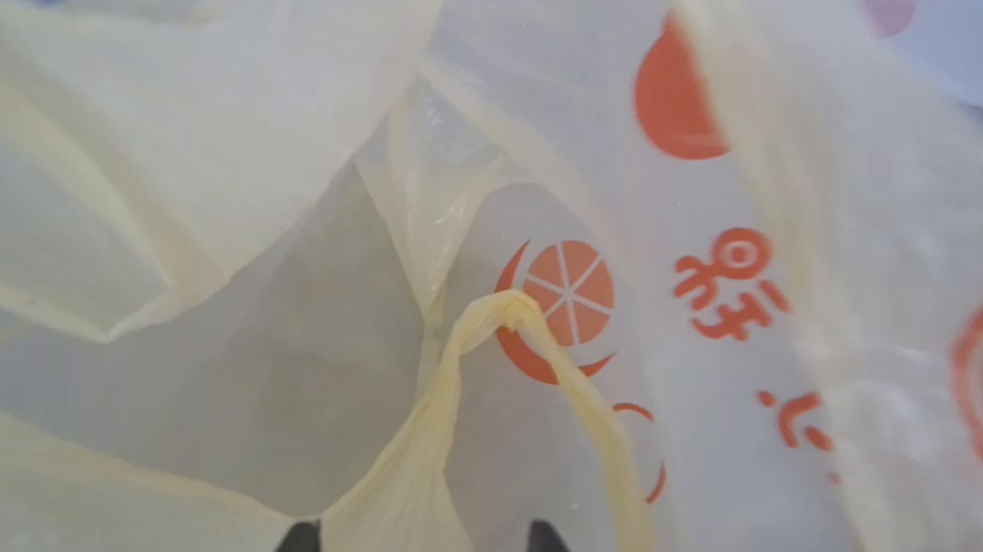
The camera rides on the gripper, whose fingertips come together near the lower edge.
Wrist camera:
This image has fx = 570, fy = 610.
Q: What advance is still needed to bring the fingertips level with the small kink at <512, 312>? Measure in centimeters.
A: 15.7cm
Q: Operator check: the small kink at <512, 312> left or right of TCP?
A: right
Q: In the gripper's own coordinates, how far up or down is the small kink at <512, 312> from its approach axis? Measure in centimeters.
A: down: 6.8cm
